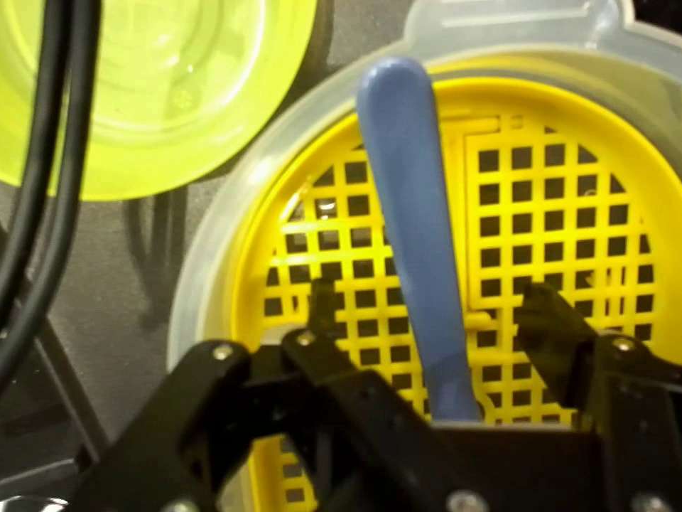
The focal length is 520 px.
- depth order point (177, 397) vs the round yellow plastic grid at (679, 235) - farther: round yellow plastic grid at (679, 235)
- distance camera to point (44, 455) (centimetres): 22.2
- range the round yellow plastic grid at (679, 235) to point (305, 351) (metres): 0.133
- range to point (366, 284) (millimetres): 182
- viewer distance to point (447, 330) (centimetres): 16.3
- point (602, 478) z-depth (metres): 0.076
